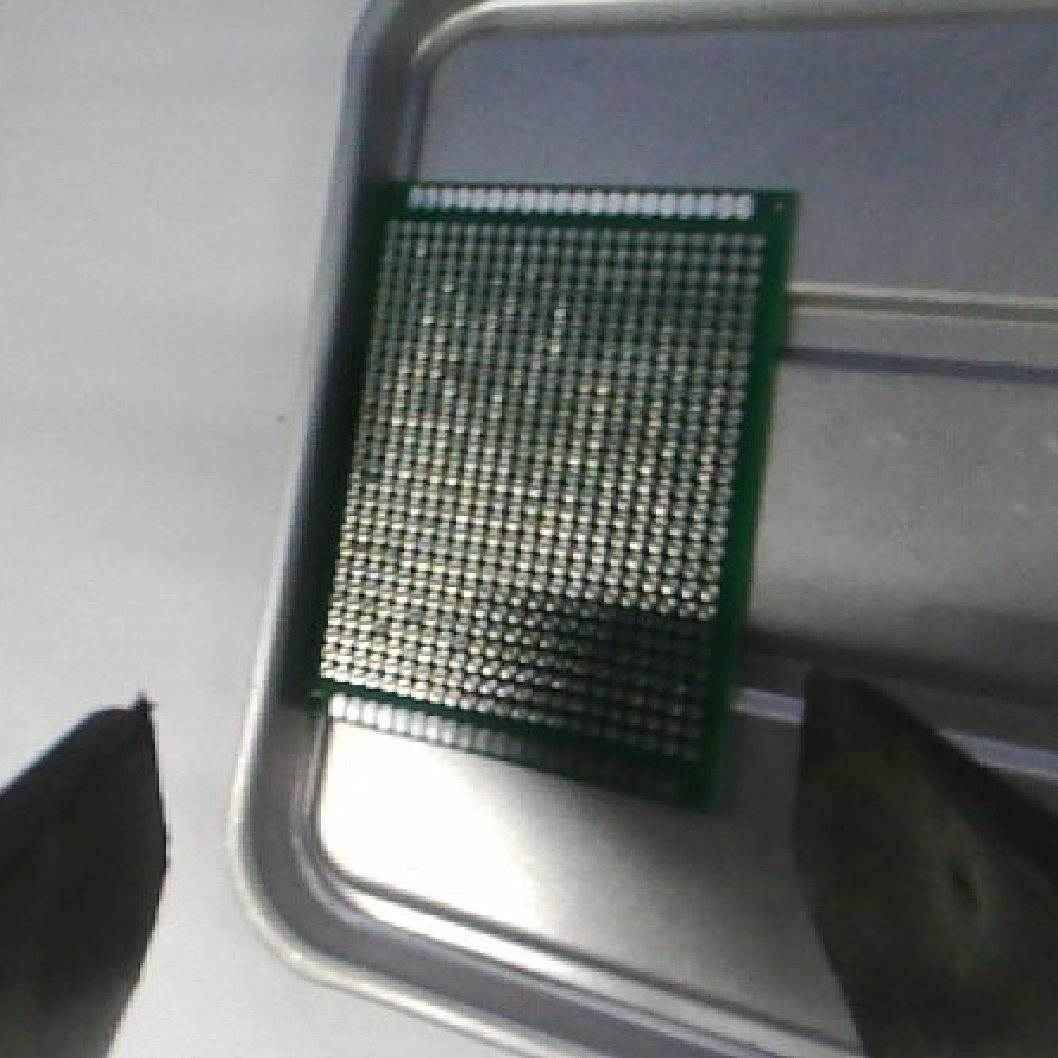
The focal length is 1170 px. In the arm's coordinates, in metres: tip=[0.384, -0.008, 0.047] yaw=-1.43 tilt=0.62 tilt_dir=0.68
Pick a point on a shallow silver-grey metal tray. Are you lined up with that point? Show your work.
Shallow silver-grey metal tray: at (983, 96)
Where the gripper would land if lowered vertically: (592, 749)
Gap right in the image ≈ 0.054 m
Gap up in the image ≈ 0.079 m
Image right, in the arm's axes = (cos(yaw), sin(yaw)) = (cos(-1.43), sin(-1.43)) = (0.140, -0.990)
Image up, in the arm's axes = (-sin(yaw), cos(yaw)) = (0.990, 0.140)
Move = gap right · image right + gap up · image up = 0.054 · (0.140, -0.990) + 0.079 · (0.990, 0.140) = (0.086, -0.042) m
Target = tip + move = (0.384, -0.008) + (0.086, -0.042) = (0.470, -0.050) m
Distance to move = √(0.086² + (-0.042)²) = 0.096 m
Lined up (within 0.02 m)? 0.096 ≥ 0.02, so no
